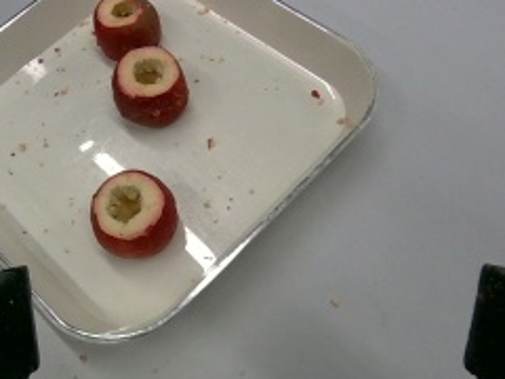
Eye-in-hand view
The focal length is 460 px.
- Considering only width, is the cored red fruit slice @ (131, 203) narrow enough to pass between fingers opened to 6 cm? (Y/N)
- Y
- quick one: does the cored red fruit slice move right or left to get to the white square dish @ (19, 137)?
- left
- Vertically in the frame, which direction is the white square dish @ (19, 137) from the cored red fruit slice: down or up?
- up
